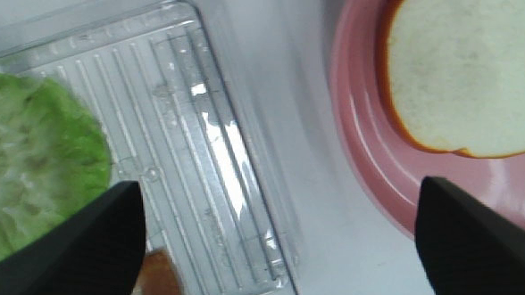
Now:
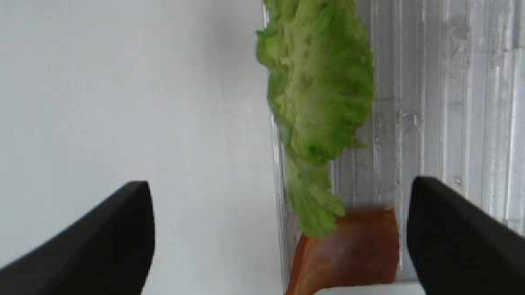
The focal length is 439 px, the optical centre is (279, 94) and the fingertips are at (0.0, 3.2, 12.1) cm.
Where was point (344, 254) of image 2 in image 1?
out of view
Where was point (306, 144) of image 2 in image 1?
[62, 213]
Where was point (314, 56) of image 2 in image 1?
[42, 139]
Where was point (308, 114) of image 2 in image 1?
[52, 188]
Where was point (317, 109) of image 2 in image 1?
[61, 181]
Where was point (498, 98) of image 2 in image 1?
[213, 135]
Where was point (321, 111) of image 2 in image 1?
[66, 182]
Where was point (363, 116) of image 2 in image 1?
[105, 178]
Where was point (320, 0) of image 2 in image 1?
[24, 95]
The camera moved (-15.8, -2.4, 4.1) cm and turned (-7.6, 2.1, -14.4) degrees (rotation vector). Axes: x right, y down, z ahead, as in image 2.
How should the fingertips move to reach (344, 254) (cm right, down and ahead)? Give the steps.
In image 1: out of view, so can't triangulate
Estimated depth ≈ 23.6 cm
Right of the camera = (x - centre x) * depth / focal length = (344 - 279) * 23.6 / 439 = 3.5 cm
Down from the camera = (y - centre y) * depth / focal length = (254 - 94) * 23.6 / 439 = 8.6 cm
Offset = (right, down, depth) - fingertips = (3.5, 8.6, 23.6) - (0.0, 3.2, 12.1) = (3.5, 5.4, 11.5) cm
Is that point where the fingertips would close? no
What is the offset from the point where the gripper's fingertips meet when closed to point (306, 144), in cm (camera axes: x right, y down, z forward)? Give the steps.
In image 1: (62, 213)
Lens distortion: small
With the camera's turn undone = (62, 213) rotated by (7.6, -2.1, 14.4) degrees = (30, 96)
Disparity in x = 30 - 306 = -276 px
Pixels from centre = 30 - 279 = -249 px
Depth = (focal length * move right - pixels from centre * move ahead) / disparity = (439 * (-15.8) - (-249) * 4.1) / (-276) = (-6936.2 - (-1020.9)) / (-276) = -5915.3 / (-276) = 21.4 cm
Right of the camera = (x - centre x) * depth / focal length = (306 - 279) * 21.4 / 439 = 1.3 cm
Down from the camera = (y - centre y) * depth / focal length = (144 - 94) * 21.4 / 439 = 2.4 cm
Offset = (right, down, depth) - fingertips = (1.3, 2.4, 21.4) - (0.0, 3.2, 12.1) = (1.3, -0.8, 9.3) cm
Is that point where the fingertips would close? no
